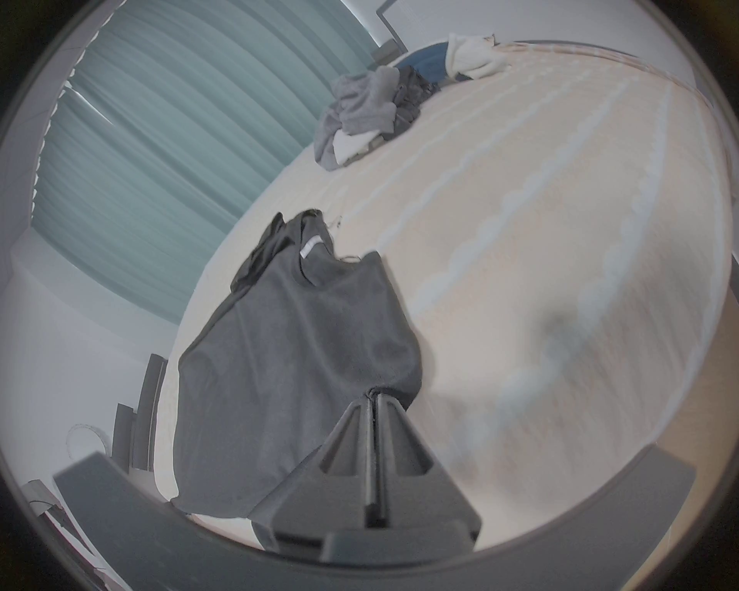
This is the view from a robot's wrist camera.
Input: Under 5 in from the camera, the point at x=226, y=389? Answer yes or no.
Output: no
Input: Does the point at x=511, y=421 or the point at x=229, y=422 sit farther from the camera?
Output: the point at x=229, y=422
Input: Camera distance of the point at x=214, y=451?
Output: 6.4 in
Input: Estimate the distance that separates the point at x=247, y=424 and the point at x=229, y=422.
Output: 1.9 in
